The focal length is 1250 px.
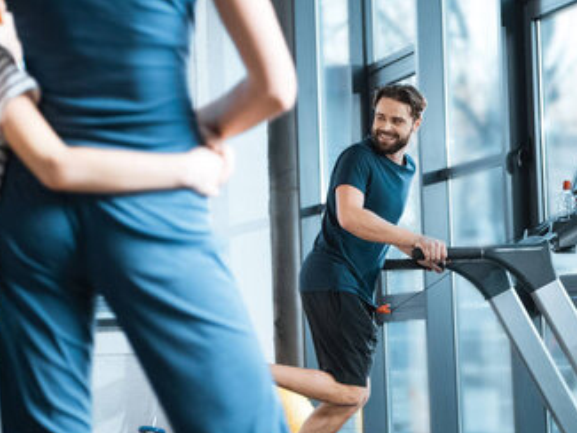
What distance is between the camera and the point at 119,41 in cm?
129

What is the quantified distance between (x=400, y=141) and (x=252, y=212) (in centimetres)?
358

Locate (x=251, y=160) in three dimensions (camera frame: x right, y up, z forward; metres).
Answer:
(-0.23, 0.34, 7.66)

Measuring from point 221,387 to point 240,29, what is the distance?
1.28 feet

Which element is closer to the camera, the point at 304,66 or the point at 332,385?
the point at 332,385

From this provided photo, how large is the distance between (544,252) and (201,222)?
2496 millimetres

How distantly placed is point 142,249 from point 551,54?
4.13 metres

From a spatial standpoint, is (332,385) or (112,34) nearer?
(112,34)

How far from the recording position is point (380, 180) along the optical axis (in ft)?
13.6

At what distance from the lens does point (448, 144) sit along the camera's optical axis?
588 cm

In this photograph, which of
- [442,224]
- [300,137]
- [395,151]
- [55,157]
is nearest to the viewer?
[55,157]

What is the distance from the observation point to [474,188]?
5.69 meters

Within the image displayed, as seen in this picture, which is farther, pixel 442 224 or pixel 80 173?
pixel 442 224

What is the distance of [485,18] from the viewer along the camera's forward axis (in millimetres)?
5650

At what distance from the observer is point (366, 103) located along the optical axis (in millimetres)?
6790

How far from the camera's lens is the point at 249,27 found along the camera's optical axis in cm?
136

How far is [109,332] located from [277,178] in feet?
4.56

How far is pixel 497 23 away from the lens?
5.34 meters

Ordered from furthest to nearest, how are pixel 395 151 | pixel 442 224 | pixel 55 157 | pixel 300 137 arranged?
pixel 300 137, pixel 442 224, pixel 395 151, pixel 55 157

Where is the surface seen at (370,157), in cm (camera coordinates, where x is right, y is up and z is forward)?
(27, 20, 413)

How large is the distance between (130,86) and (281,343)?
6.43 m

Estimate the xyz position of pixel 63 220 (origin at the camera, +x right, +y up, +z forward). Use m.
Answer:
(-0.23, 0.00, 1.29)

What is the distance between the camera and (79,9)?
4.23ft
